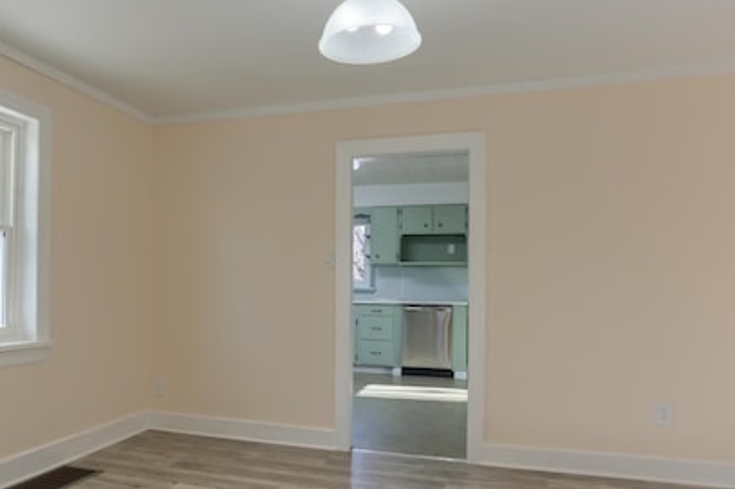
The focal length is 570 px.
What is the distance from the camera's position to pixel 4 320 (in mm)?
3047

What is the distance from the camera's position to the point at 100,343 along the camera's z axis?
3.69 meters

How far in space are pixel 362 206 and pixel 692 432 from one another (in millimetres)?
5424

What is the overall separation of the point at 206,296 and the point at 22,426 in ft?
5.20

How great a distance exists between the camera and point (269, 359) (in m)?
4.06

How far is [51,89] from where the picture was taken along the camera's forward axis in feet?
10.9

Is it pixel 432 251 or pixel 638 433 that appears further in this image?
pixel 432 251

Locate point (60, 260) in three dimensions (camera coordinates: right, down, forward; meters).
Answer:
(-1.92, 0.10, 3.34)

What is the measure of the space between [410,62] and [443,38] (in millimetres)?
326

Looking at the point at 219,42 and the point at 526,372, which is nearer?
the point at 219,42

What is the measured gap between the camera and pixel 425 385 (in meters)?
6.72

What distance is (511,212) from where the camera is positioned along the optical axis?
12.5 ft

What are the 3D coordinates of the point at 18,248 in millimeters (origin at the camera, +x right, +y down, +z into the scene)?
(-2047, 17, 3114)

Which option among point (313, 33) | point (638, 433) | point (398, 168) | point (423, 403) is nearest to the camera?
point (313, 33)

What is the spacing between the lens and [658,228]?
3.64 m

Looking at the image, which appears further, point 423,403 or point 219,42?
point 423,403

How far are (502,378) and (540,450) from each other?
50cm

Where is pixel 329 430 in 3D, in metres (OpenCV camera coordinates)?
(-0.27, 1.32, 3.91)

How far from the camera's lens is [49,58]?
3.18 m

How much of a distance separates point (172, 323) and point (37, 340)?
3.95 feet

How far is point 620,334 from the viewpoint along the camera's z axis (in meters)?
3.64

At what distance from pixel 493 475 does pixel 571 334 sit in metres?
0.99

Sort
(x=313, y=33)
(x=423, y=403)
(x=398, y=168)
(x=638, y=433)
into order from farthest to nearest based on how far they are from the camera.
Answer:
(x=398, y=168), (x=423, y=403), (x=638, y=433), (x=313, y=33)
